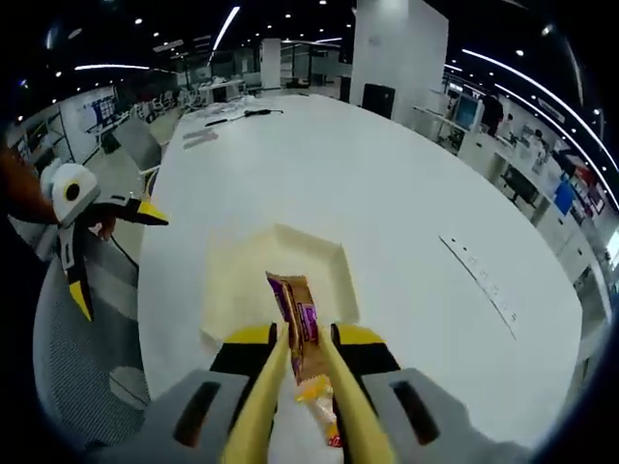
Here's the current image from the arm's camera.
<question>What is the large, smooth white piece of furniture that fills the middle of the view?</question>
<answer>A white table</answer>
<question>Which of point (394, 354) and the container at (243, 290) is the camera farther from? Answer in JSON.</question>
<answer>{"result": "container at (243, 290)"}</answer>
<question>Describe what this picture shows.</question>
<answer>A gripper with yellow-tipped fingers holds a brown and purple wrapped packet over a long white table with a cream-coloured tray on it, in a large office, while another gripper is visible on the left.</answer>
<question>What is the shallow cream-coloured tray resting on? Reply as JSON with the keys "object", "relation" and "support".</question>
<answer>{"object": "cream-coloured tray", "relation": "on", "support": "white table"}</answer>
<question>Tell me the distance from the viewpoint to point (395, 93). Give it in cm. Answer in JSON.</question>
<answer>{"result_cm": 201}</answer>
